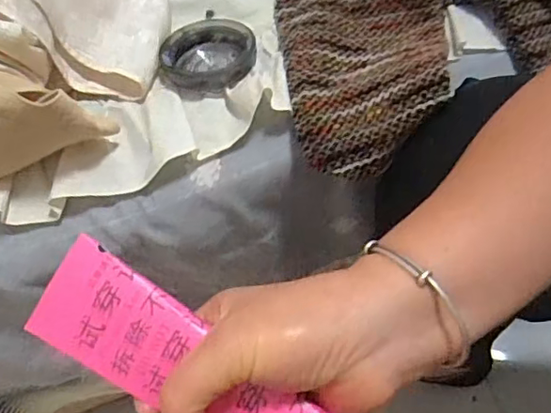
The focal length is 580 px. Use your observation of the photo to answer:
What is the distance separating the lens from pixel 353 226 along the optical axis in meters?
0.520

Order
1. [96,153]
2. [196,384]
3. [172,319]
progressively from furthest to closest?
[96,153] → [172,319] → [196,384]

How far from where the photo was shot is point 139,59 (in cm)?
45.5

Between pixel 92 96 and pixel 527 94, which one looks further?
pixel 92 96

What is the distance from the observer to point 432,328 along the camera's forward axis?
255 millimetres

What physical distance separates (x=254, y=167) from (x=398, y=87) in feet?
0.395

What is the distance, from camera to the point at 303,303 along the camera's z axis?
0.834 ft

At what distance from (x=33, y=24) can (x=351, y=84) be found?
229 mm

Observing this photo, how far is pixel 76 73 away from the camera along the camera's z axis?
1.476ft

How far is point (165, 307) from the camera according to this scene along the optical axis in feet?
0.884

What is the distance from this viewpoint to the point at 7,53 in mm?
397

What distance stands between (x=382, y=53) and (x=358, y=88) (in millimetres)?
44

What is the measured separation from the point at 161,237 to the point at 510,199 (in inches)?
10.13

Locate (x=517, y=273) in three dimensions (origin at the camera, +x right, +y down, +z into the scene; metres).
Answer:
(0.114, 0.031, 0.269)

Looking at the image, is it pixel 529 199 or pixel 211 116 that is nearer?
pixel 529 199

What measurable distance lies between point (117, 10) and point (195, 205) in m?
0.175

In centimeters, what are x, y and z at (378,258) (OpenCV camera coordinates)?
(4.7, 2.4, 26.5)

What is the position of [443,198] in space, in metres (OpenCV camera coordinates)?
(0.086, -0.004, 0.293)

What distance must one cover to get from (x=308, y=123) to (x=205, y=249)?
0.132 meters

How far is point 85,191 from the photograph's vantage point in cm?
41.3

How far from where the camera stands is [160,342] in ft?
0.881

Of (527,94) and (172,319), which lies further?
(527,94)

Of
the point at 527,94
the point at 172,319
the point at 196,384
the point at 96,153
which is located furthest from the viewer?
the point at 96,153
